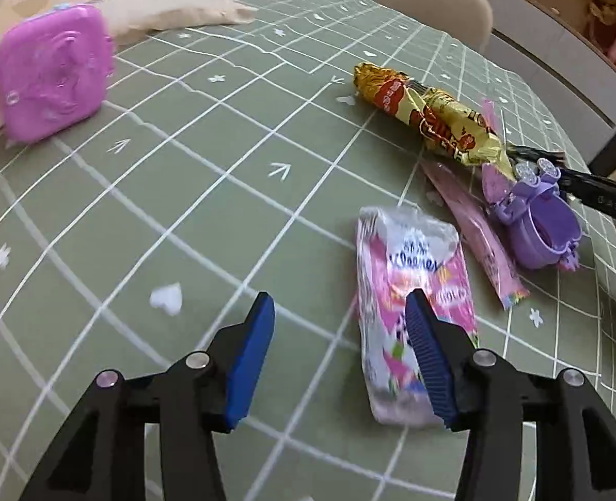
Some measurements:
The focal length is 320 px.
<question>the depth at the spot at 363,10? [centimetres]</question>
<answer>Roughly 41.9 cm.</answer>
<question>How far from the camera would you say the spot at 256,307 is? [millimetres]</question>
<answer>Roughly 113 mm.</answer>
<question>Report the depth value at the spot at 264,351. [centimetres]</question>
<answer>Roughly 10.7 cm.</answer>
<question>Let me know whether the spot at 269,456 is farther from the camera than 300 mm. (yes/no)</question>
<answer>No.</answer>
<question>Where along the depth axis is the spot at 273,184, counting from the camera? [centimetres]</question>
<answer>Roughly 17.6 cm.</answer>
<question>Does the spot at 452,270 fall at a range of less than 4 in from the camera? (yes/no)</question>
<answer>No.</answer>
